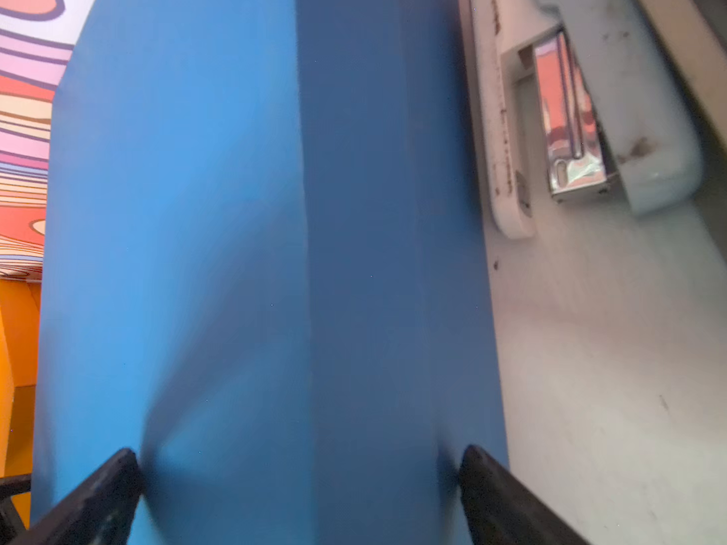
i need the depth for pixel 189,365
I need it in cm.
7.5 centimetres.
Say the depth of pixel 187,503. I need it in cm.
7.1 centimetres.
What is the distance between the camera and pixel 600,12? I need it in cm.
11.7 centimetres.
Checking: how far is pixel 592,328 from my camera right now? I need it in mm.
137 millimetres.
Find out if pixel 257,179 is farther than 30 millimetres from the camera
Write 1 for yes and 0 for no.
1
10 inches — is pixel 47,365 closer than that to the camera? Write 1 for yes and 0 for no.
1
